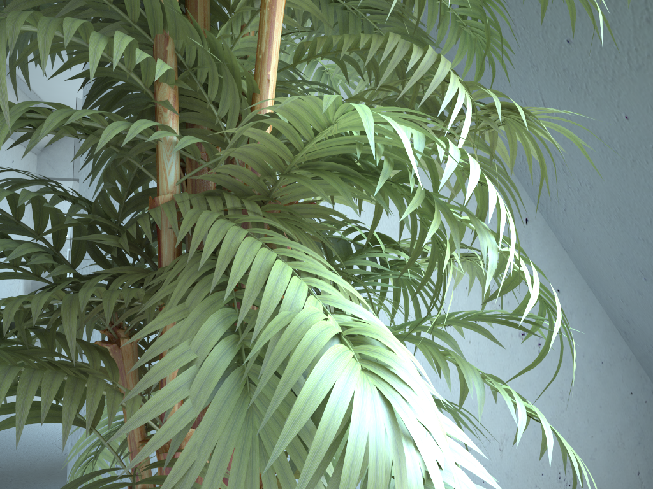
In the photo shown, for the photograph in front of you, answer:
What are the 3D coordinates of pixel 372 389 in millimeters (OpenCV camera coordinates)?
(25, 79, 308)

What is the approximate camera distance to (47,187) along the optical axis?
0.68 meters

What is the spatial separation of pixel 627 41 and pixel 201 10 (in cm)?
97

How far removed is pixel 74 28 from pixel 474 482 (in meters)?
1.76

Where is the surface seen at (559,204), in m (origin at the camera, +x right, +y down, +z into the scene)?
(0.72, -0.12, 1.76)

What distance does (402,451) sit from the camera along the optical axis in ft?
0.94

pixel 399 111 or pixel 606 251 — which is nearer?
pixel 399 111

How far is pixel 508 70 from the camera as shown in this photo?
158cm

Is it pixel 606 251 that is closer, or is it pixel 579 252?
pixel 606 251

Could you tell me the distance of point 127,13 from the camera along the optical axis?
0.55m

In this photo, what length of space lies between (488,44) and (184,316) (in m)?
0.56

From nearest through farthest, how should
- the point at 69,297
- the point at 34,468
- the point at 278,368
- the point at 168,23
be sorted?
the point at 278,368 < the point at 69,297 < the point at 168,23 < the point at 34,468

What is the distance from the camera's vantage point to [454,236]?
1.63 feet

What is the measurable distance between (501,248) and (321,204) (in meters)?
1.13

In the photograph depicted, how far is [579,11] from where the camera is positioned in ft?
4.11

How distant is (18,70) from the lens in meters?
1.59

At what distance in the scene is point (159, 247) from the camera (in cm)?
57

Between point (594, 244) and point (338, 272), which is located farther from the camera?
point (594, 244)

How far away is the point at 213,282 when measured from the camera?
407 millimetres

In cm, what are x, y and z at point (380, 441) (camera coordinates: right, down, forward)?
(3, 10, 28)

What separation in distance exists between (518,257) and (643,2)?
2.92ft

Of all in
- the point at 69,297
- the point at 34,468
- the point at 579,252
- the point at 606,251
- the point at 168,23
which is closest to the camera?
the point at 69,297

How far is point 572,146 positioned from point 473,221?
1.19 metres
